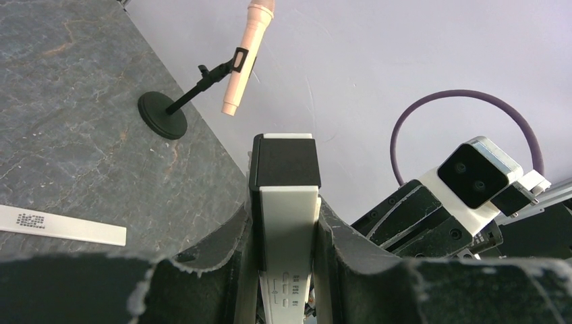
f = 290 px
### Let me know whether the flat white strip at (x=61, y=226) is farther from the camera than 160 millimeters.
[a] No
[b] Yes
[b] Yes

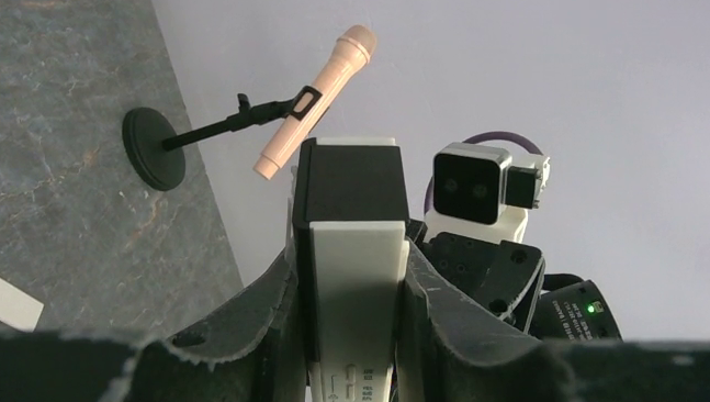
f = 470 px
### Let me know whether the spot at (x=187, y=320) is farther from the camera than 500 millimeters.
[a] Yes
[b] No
[a] Yes

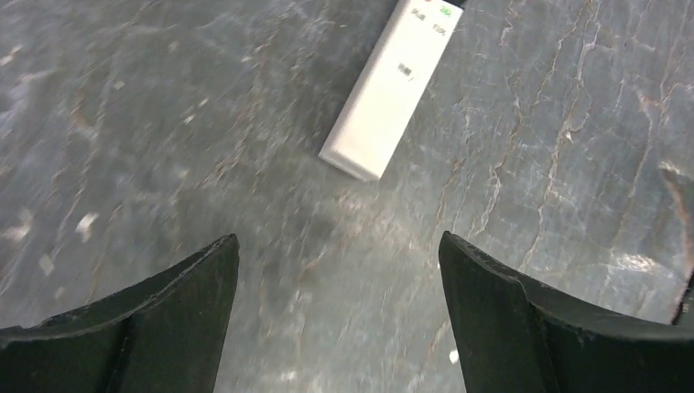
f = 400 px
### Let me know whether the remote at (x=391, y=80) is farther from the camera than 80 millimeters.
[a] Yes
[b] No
[a] Yes

